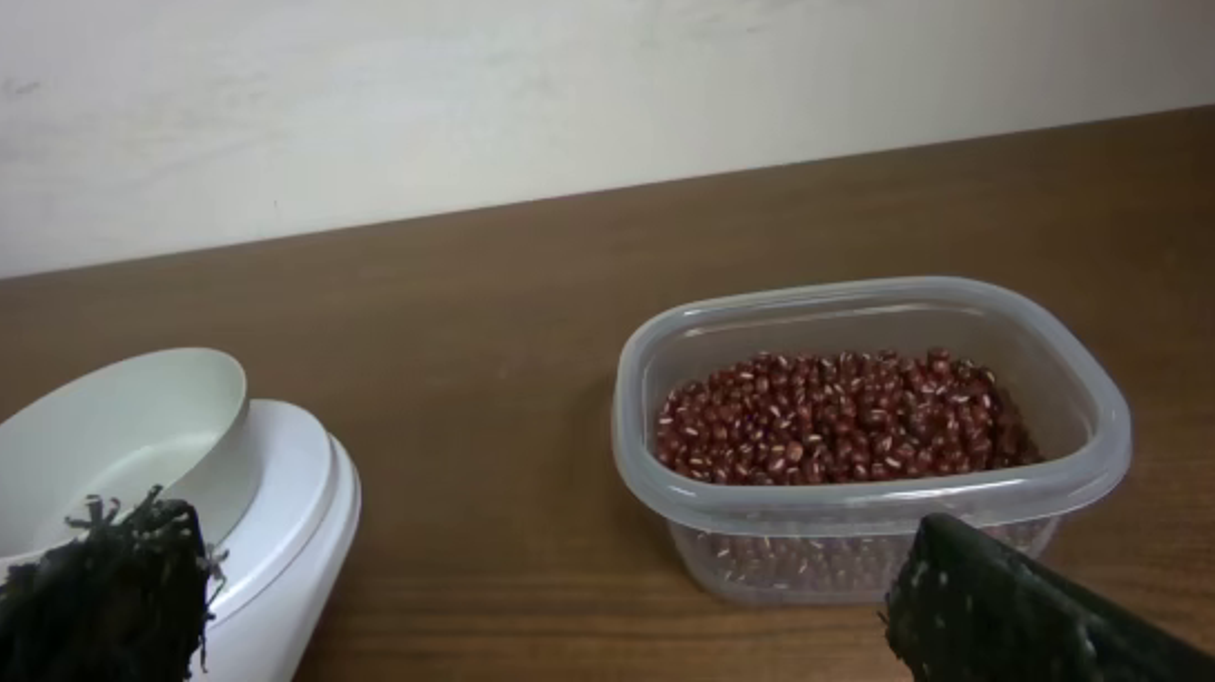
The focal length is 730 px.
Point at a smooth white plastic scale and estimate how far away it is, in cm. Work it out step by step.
Pixel: (288, 540)
Endpoints: (228, 538), (341, 562)
Size in the image = √((341 − 228)² + (562 − 538)²) = 116 px
Real size ≈ 4.6 cm
Distance from the camera = focal length × real size / size in the image = 730 × 4.6 / 116 = 28.9 cm
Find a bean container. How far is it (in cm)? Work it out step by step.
Pixel: (779, 544)
Endpoints: (618, 467), (1128, 413)
Size in the image = √((1128 − 618)² + (467 − 413)²) = 513 px
Real size ≈ 15.7 cm
Distance from the camera = focal length × real size / size in the image = 730 × 15.7 / 513 = 22.3 cm
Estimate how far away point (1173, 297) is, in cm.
37.0
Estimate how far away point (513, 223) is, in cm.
59.9
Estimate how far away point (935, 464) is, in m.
0.245
